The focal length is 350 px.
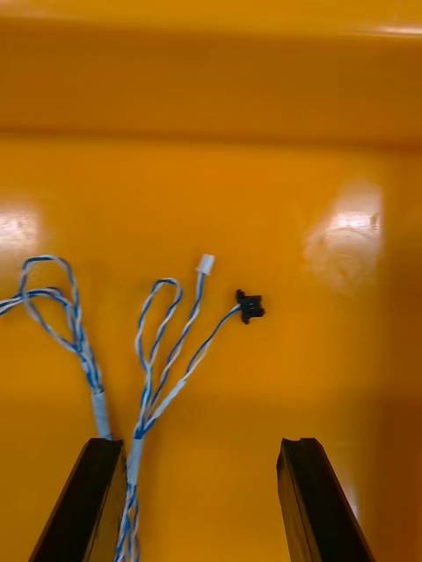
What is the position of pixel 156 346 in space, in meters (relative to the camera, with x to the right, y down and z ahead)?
(-0.020, 0.028, 0.149)

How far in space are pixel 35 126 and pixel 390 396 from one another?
0.19m

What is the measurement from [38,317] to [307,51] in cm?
13.5

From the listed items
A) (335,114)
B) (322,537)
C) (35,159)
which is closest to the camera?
(322,537)

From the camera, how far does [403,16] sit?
0.08 m

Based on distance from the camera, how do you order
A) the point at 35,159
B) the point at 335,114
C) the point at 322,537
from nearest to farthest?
the point at 322,537 → the point at 335,114 → the point at 35,159

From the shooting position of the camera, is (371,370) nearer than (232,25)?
No

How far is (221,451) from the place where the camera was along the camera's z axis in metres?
0.15

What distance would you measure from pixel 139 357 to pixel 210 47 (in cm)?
11.3

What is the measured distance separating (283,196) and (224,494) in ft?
0.45

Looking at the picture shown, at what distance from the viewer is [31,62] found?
96 millimetres

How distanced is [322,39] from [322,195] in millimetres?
73

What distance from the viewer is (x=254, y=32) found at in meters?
0.08

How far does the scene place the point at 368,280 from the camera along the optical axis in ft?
0.51

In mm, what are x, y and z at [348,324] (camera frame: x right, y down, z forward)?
(65, 20, 155)

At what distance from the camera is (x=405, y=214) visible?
0.494 feet

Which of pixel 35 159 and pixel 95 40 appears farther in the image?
pixel 35 159

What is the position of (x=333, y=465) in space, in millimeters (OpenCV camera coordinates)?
(60, 86, 158)

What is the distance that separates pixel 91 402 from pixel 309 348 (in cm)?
9.8

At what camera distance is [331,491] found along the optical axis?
0.270ft

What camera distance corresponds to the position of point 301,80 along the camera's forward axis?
10.2 centimetres

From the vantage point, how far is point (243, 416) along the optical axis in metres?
0.15

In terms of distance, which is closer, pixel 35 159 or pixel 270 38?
pixel 270 38
